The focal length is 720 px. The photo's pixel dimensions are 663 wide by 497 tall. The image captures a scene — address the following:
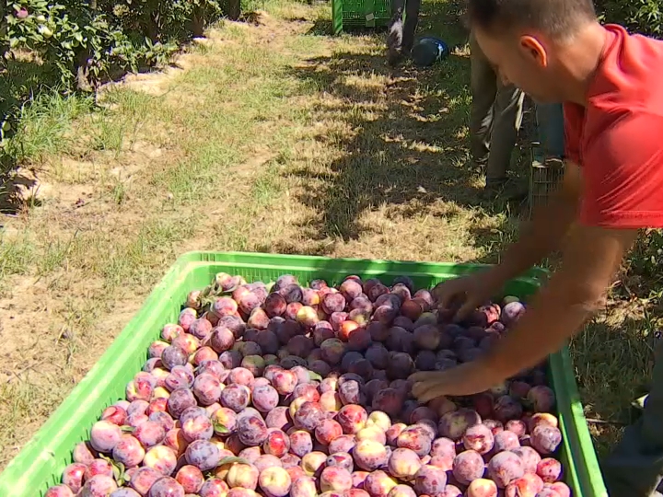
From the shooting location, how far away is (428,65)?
693 cm

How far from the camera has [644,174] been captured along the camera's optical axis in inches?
48.5

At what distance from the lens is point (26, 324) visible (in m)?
3.10

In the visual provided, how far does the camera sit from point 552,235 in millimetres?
1839

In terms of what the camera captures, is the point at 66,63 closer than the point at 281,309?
No

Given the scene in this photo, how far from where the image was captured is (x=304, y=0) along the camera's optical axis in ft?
33.3

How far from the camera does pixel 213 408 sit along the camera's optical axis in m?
1.91

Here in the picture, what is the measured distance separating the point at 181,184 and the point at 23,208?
0.87m

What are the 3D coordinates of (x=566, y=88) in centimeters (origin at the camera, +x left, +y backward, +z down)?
(-45, -136, -31)

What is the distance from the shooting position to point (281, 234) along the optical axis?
12.4 feet

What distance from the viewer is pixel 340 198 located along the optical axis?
4149 millimetres

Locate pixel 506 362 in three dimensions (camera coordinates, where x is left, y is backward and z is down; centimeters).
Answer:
(-37, -152, 24)

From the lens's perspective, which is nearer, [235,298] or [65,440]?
[65,440]

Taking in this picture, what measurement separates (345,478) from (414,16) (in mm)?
6221

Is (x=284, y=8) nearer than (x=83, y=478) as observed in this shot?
No

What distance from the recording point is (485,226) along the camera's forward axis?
3.76 meters

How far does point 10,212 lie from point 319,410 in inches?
110

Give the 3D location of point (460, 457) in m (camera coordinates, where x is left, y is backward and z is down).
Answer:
(-0.31, -1.69, 0.50)

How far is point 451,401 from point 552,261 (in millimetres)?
1554

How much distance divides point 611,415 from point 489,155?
1.96 metres

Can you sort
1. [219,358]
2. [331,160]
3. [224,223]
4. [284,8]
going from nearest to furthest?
[219,358] < [224,223] < [331,160] < [284,8]

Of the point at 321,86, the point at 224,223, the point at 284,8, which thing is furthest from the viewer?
the point at 284,8

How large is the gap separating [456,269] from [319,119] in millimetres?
3327
